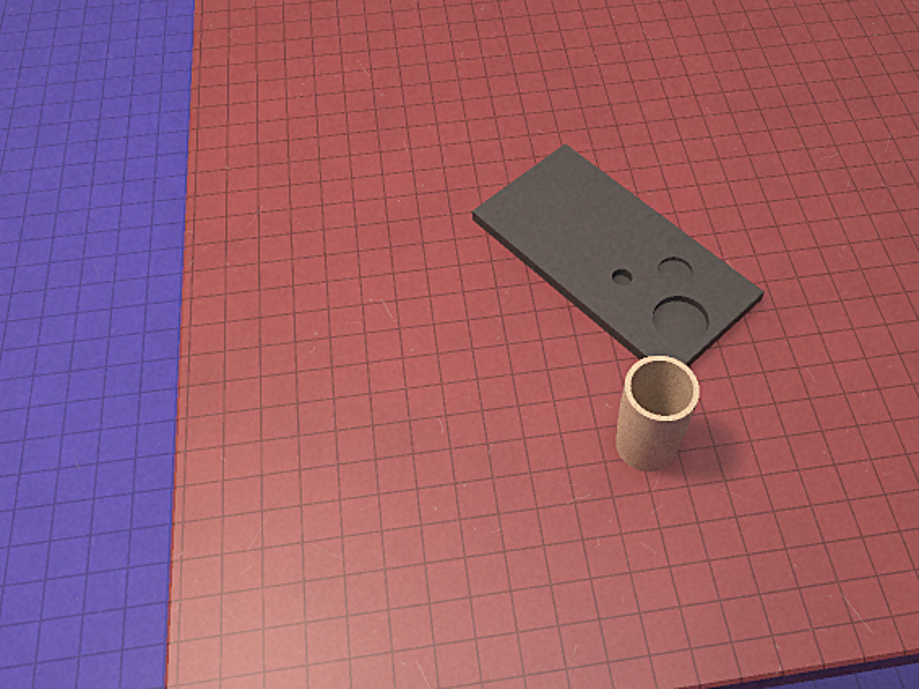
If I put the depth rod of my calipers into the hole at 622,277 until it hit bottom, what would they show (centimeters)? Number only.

0.7

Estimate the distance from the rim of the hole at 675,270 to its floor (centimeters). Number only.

0.4

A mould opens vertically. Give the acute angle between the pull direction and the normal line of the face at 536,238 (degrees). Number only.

0

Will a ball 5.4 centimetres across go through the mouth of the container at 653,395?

No.

